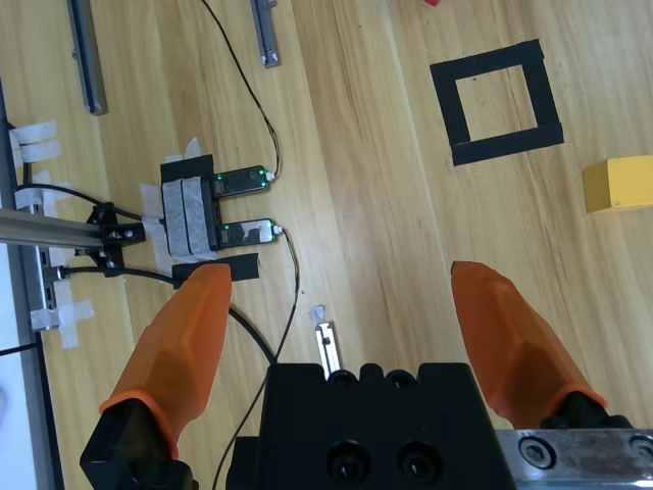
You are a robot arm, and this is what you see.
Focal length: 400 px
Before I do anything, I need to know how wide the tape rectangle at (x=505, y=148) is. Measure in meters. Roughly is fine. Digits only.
0.10
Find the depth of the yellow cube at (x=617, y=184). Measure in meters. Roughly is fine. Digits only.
0.32
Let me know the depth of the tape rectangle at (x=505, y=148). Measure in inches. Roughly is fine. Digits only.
15
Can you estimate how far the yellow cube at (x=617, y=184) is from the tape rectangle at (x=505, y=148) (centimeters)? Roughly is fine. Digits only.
10
